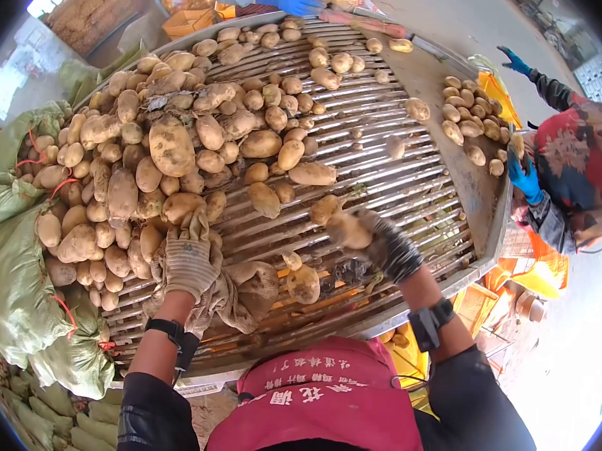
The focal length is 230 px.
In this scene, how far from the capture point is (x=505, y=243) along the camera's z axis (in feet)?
3.572

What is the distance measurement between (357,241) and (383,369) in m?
0.236

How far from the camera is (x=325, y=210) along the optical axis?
0.447m

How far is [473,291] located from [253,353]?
54.98 inches

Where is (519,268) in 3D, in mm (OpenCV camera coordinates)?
(1521, 287, 1037)

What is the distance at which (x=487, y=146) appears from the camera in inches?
21.64

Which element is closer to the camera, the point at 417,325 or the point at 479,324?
the point at 417,325

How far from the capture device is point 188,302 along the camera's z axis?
1.085 feet

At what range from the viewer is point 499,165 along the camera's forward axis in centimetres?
49.3

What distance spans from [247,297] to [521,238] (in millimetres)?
1610

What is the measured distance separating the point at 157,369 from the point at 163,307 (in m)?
0.120

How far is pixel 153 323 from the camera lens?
26.7 cm

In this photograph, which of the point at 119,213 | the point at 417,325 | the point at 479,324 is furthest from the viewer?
the point at 479,324

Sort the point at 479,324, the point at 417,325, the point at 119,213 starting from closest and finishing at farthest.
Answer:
1. the point at 417,325
2. the point at 119,213
3. the point at 479,324

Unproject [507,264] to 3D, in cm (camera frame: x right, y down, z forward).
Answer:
(151.2, 27.5, 116.3)

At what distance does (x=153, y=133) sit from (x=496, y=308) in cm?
196.8

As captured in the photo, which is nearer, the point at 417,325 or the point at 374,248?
the point at 417,325

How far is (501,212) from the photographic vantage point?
47.2 cm

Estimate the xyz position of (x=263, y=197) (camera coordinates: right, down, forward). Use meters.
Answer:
(-0.074, -0.056, 0.453)

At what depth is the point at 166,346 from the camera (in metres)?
0.237

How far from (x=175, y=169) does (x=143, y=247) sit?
0.171m

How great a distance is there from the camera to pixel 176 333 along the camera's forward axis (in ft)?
0.905
